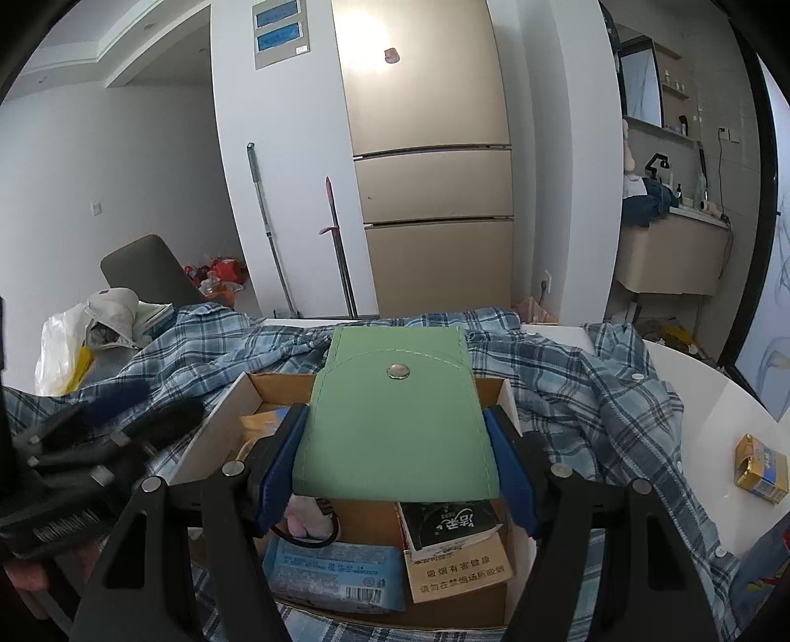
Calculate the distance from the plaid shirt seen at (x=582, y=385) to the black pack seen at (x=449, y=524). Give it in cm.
16.7 centimeters
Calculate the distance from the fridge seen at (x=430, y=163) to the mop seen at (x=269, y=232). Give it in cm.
110.0 centimeters
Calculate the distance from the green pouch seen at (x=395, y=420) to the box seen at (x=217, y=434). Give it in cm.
19.4 centimeters
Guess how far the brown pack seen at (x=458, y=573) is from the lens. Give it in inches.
That's 4.8 inches.
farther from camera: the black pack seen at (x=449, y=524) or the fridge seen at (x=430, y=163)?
The fridge is the farther one.
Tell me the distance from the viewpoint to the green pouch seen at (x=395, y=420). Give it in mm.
The depth is 113 millimeters.
